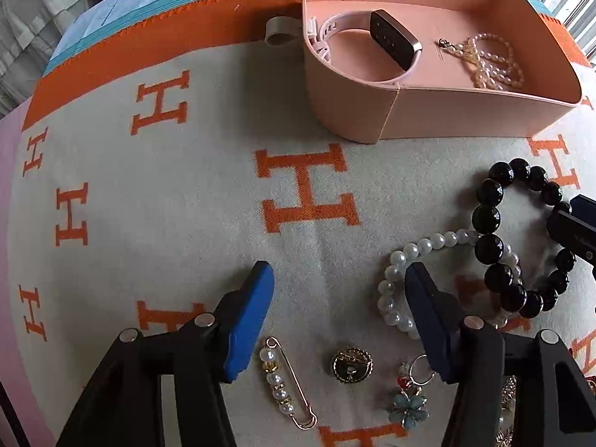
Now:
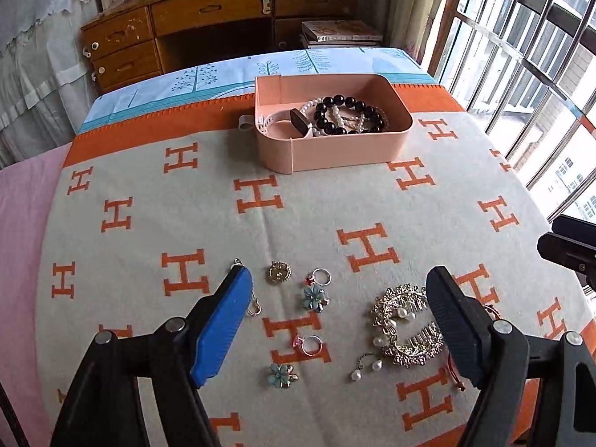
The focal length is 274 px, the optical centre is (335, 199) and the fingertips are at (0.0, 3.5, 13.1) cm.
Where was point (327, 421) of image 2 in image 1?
out of view
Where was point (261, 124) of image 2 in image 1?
[316, 35]
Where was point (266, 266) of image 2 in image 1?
[326, 348]
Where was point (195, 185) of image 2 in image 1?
[181, 160]
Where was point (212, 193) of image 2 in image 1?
[212, 179]
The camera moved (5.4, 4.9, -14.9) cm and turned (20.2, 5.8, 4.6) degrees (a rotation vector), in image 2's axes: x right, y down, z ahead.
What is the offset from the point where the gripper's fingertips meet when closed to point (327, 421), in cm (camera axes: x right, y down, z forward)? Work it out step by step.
Match in image 1: out of view, so can't triangulate
Depth ≈ 16.0 cm
Right of the camera ≈ -0.6 cm
Down from the camera ≈ 17.1 cm
Offset = (right, down, depth) - fingertips = (-0.6, 17.1, 16.0) - (0.0, 3.5, 13.1) = (-0.6, 13.6, 2.9) cm
Is that point where the fingertips would close? no
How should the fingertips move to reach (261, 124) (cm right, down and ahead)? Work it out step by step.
Match in image 1: (316, 35)
Lens distortion: too large to triangulate
Depth ≈ 30.3 cm
Right of the camera ≈ -8.6 cm
Down from the camera ≈ -8.7 cm
Offset = (right, down, depth) - fingertips = (-8.6, -8.7, 30.3) - (0.0, 3.5, 13.1) = (-8.6, -12.2, 17.2) cm
Is that point where the fingertips would close? no
